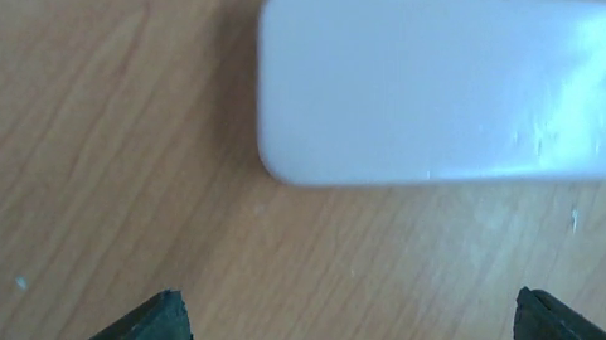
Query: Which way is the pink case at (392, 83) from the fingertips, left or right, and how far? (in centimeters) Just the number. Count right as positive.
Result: +1.3
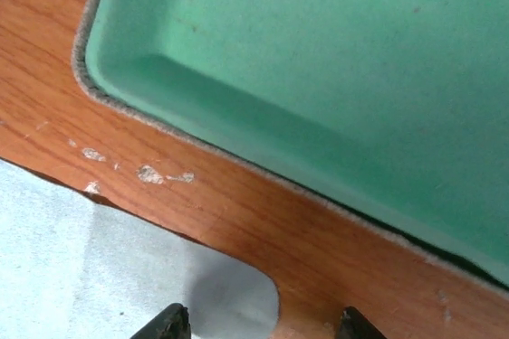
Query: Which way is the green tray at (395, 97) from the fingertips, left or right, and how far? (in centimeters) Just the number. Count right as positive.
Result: +3.0
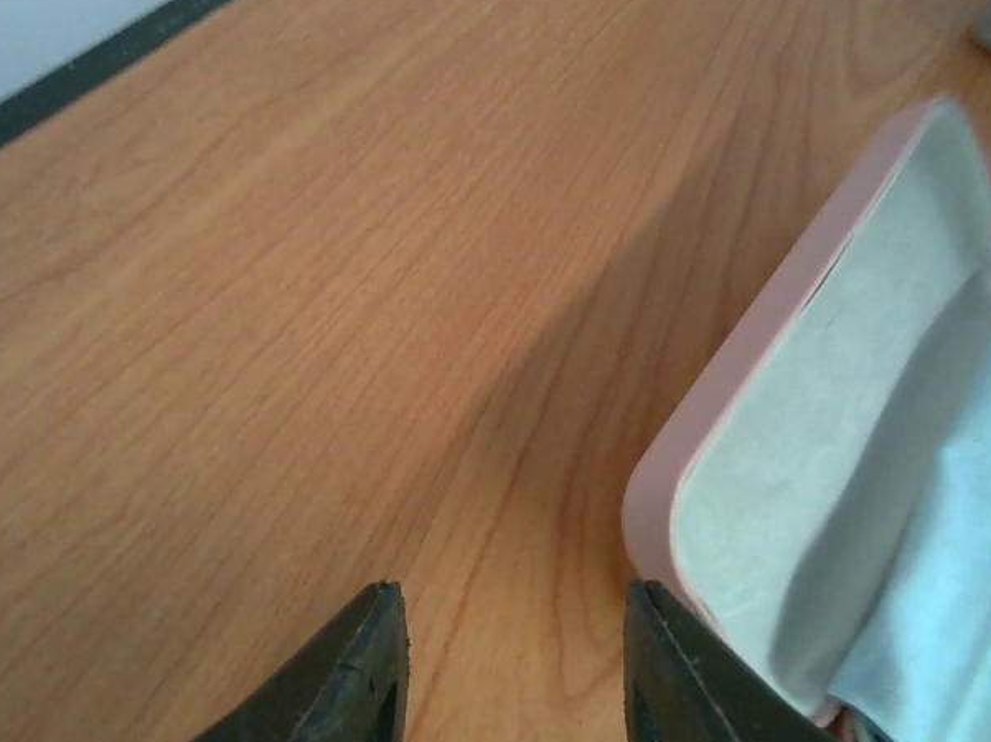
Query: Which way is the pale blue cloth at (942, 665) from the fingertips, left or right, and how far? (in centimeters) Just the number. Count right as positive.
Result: +8.9
